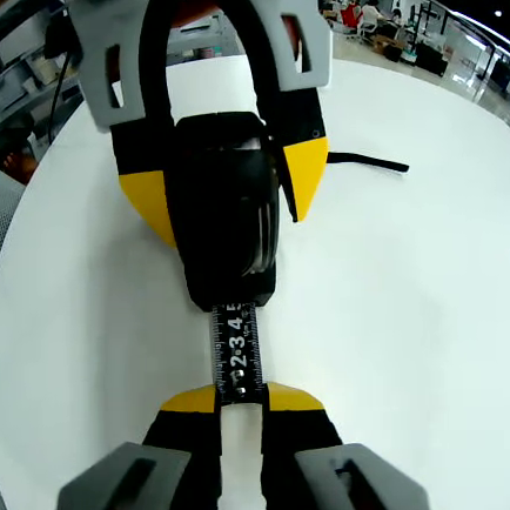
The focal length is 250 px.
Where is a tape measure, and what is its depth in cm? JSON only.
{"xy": [239, 384], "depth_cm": 11.1}
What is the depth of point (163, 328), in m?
0.141
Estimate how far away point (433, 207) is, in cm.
17.0
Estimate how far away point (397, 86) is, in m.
0.292
